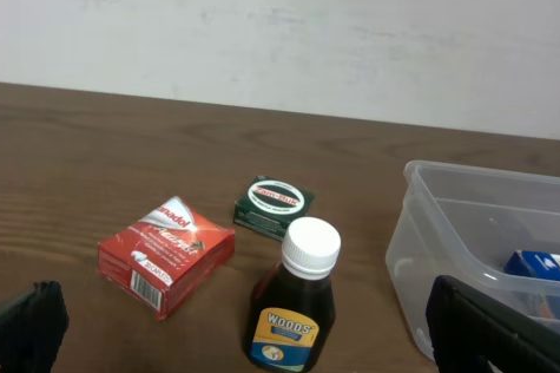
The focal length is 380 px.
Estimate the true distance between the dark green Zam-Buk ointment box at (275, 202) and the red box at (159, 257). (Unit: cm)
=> 13.4 centimetres
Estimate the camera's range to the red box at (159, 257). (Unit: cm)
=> 28.1 centimetres
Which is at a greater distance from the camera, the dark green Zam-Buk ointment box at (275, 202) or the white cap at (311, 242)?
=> the dark green Zam-Buk ointment box
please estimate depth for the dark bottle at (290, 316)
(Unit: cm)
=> 22.1 centimetres
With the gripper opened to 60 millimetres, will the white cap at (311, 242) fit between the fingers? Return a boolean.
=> true
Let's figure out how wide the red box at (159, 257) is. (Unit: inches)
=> 3.2 inches
